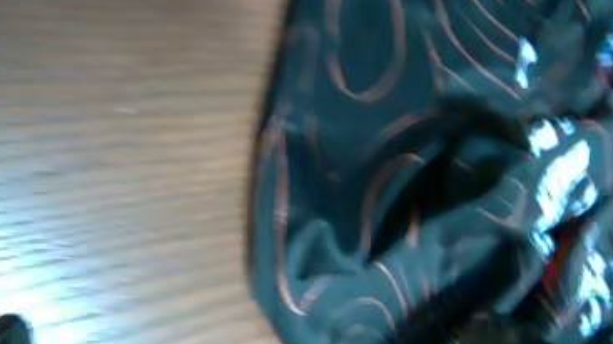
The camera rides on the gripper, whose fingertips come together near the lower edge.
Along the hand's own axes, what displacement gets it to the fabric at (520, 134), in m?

Right 0.119 m, down 0.027 m, forward 0.147 m.

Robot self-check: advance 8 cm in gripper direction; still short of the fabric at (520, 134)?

Yes.

